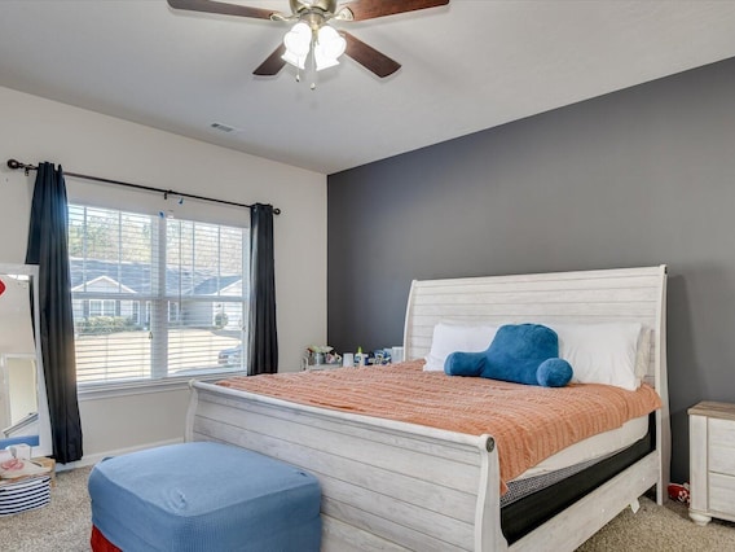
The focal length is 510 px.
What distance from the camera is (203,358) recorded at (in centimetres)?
444

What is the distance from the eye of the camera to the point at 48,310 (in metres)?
3.46

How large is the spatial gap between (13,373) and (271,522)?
2.51m

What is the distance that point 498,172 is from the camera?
4051 mm

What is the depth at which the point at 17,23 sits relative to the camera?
2613 millimetres

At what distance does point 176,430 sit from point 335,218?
254 cm

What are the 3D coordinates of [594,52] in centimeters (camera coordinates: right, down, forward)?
(128, -126, 288)

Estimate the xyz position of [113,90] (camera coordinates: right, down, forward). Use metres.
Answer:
(-1.68, -1.23, 3.39)

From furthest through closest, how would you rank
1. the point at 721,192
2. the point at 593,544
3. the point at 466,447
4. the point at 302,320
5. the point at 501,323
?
the point at 302,320, the point at 501,323, the point at 721,192, the point at 593,544, the point at 466,447

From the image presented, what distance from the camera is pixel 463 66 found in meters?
3.06

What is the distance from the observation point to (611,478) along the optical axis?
2419 millimetres

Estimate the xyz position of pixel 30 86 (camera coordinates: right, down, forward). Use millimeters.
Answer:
(-2207, -1242, 3369)

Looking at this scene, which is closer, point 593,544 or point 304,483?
point 304,483

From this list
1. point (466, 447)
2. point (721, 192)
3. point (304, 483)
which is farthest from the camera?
point (721, 192)

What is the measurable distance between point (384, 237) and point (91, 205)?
2.48 meters

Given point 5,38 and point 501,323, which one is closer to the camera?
point 5,38

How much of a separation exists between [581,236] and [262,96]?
2.41 meters

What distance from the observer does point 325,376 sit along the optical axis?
3139mm

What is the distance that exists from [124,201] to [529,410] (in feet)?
11.0

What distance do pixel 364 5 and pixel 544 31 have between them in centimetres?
112

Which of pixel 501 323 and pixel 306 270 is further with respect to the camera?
pixel 306 270

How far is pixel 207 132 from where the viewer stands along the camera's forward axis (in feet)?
13.8

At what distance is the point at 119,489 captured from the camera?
1.95m
